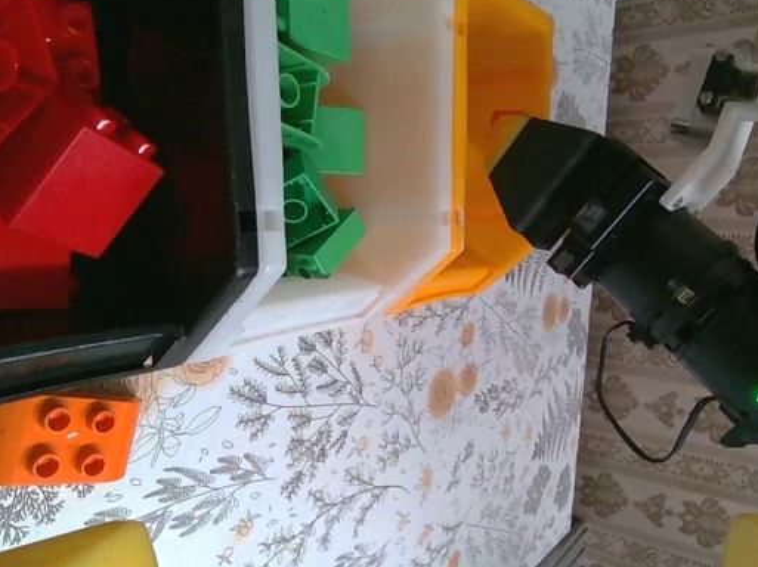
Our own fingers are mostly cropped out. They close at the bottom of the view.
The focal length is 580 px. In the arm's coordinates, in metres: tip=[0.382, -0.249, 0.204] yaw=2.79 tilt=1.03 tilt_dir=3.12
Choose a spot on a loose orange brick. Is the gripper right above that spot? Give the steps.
Loose orange brick: pixel (42, 439)
Where the gripper would land: (19, 406)
Error right in the picture ≈ 0.011 m
Error up in the picture ≈ -0.016 m
Picture right, in the arm's axes = (cos(yaw), sin(yaw)) = (cos(2.79), sin(2.79)) = (-0.939, 0.344)
Picture up, in the arm's axes = (-sin(yaw), cos(yaw)) = (-0.344, -0.939)
Move = error right × picture right + error up × picture up = 0.011 × (-0.939, 0.344) + (-0.016) × (-0.344, -0.939) = (-0.005, 0.019) m
Target = tip + move = (0.382, -0.249) + (-0.005, 0.019) = (0.377, -0.230) m
Distance to move = √((-0.005)² + 0.019²) = 0.01965 m
Lined up (within 0.02 m)? 0.01965 < 0.02, so yes
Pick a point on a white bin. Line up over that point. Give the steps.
White bin: pixel (393, 126)
Where the gripper would land: (19, 406)
Error right in the picture ≈ 0.164 m
Error up in the picture ≈ 0.103 m
Picture right, in the arm's axes = (cos(yaw), sin(yaw)) = (cos(2.79), sin(2.79)) = (-0.939, 0.344)
Picture up, in the arm's axes = (-sin(yaw), cos(yaw)) = (-0.344, -0.939)
Move = error right × picture right + error up × picture up = 0.164 × (-0.939, 0.344) + 0.103 × (-0.344, -0.939) = (-0.189, -0.040) m
Target = tip + move = (0.382, -0.249) + (-0.189, -0.040) = (0.193, -0.289) m
Distance to move = √((-0.189)² + (-0.040)²) = 0.193 m
Lined up before moving (within 0.02 m)? 0.193 ≥ 0.02, so no
